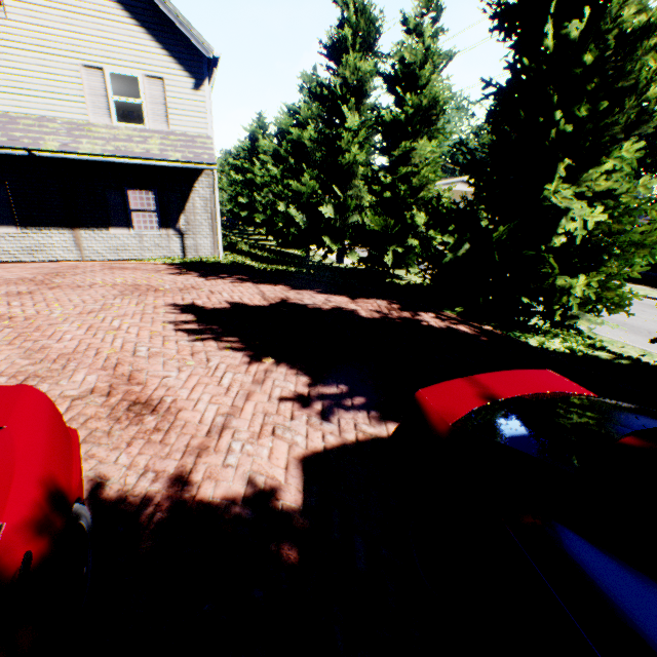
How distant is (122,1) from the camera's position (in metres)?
10.1

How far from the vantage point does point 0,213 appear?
1075cm

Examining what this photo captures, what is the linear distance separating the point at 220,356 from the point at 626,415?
14.4 ft

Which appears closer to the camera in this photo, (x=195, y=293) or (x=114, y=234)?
(x=195, y=293)

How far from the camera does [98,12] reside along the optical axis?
1003 centimetres

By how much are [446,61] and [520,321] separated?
367 inches

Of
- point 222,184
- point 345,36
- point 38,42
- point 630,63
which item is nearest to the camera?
point 630,63

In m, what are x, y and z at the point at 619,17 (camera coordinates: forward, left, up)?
(6.08, -5.39, 5.75)

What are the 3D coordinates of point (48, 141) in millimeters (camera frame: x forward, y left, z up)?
(9930, 8456, 5663)

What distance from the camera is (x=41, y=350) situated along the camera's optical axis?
465 cm

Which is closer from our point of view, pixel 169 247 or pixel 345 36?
pixel 169 247

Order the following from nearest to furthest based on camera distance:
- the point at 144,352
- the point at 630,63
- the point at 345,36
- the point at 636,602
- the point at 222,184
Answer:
1. the point at 636,602
2. the point at 144,352
3. the point at 630,63
4. the point at 345,36
5. the point at 222,184

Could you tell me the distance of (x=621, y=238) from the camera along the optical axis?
6871 mm

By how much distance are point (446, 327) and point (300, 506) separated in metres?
5.01

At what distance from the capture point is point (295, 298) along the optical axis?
781 centimetres

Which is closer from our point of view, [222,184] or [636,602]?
[636,602]

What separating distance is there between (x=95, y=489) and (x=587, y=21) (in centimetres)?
1057

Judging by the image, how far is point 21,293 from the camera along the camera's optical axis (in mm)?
7598

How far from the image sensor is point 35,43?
9773 millimetres

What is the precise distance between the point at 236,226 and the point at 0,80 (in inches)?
1376

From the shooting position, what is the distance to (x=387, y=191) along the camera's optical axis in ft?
40.1

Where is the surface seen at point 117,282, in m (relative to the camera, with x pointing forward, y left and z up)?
(8.63, 5.54, 1.20)

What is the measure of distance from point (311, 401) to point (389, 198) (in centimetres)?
980
